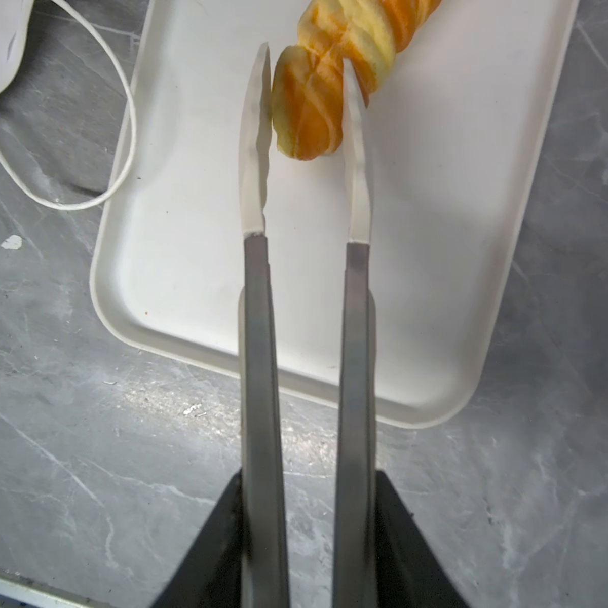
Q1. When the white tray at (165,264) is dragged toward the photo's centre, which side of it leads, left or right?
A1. right

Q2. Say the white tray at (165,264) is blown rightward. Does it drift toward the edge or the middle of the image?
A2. the middle

